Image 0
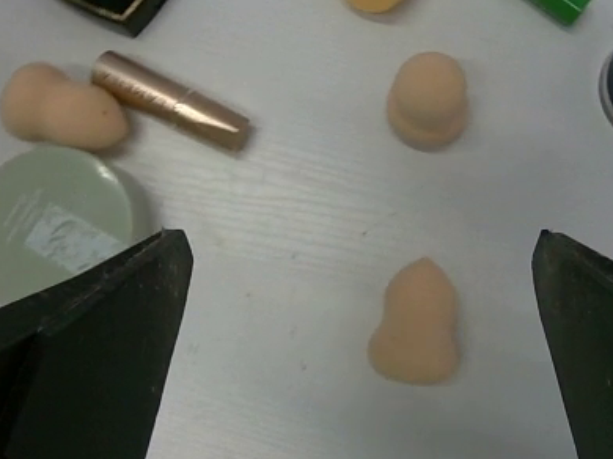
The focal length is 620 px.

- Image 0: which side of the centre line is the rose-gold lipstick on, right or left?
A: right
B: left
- B: left
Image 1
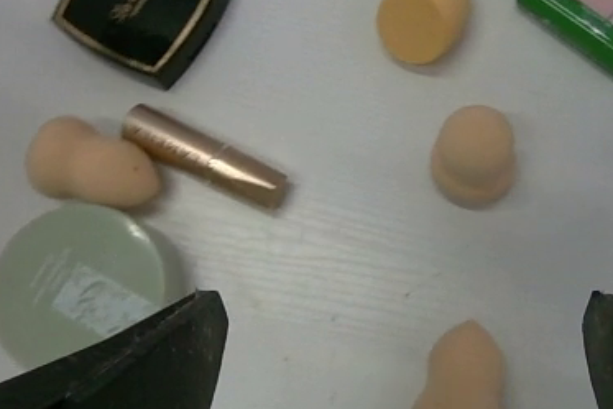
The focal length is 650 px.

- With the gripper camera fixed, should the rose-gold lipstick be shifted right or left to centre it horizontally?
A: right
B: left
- A: right
